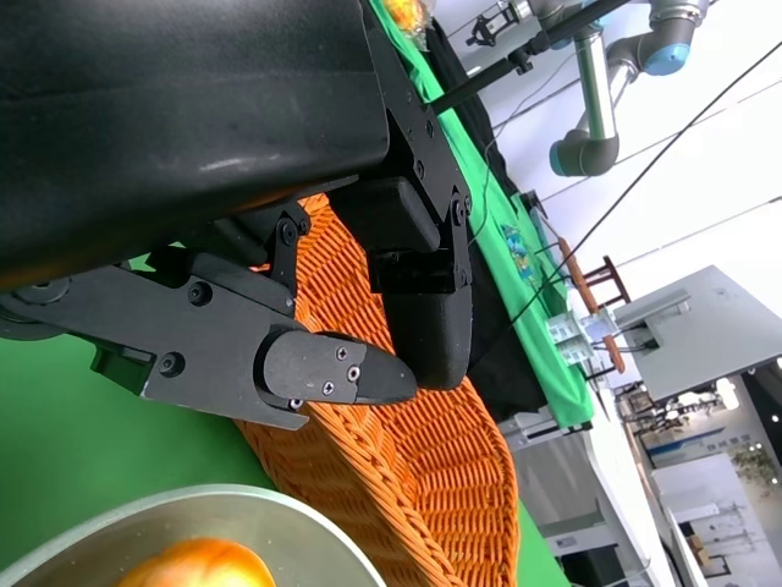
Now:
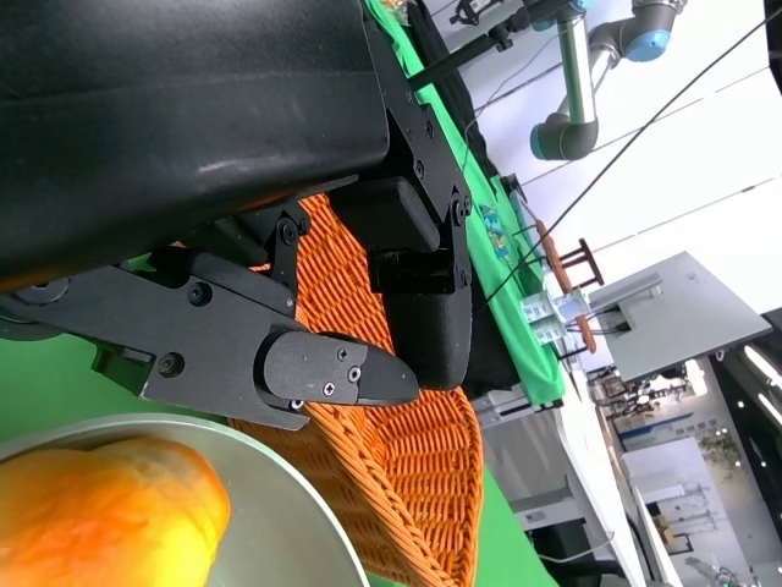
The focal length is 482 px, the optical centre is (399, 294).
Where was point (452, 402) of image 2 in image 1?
[484, 435]
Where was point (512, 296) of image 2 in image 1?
[537, 317]
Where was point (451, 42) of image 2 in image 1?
[468, 63]
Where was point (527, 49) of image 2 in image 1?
[545, 68]
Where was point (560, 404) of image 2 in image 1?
[589, 426]
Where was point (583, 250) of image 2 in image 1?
[607, 267]
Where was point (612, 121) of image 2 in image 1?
[632, 135]
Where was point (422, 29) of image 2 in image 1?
[440, 54]
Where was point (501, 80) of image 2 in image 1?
[519, 99]
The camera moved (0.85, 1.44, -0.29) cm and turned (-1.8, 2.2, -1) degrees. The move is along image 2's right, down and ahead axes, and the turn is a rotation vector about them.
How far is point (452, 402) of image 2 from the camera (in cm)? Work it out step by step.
Same point in image 1: (484, 435)
Lens distortion: small
With the camera's turn undone = (484, 435) rotated by (1.8, -2.2, 1) degrees = (462, 419)
Disparity in y = 419 - 402 = 17 px
Pixels from centre = 419 - 294 = 125 px
Depth = (focal length × move down - pixels from centre × move ahead) / disparity = (482 × 1.44 - 125 × (-0.29)) / 17 = (694.08 - (-36.25)) / 17 = 730.33 / 17 = 43.0 cm
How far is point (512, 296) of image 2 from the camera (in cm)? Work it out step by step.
Same point in image 1: (537, 317)
Lens distortion: small
With the camera's turn undone = (537, 317) rotated by (1.8, -2.2, 1) degrees = (517, 304)
Disparity in y = 304 - 296 = 8 px, too small to triangulate
Depth by eye ≈ 92.2 cm
